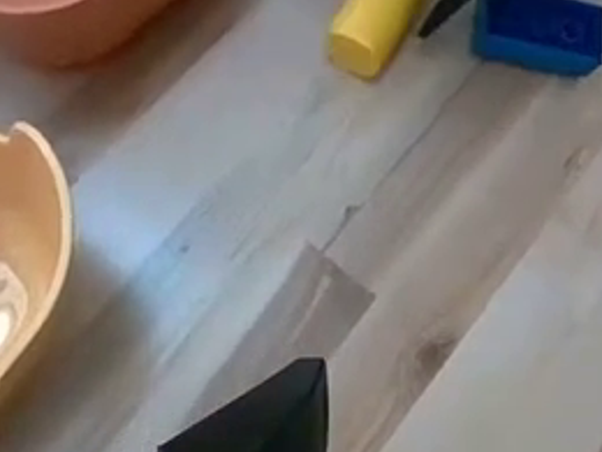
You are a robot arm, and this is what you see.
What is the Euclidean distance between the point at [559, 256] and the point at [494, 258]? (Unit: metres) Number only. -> 0.035
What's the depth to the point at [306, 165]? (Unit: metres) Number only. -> 0.350
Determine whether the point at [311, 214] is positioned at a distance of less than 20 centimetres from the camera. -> No
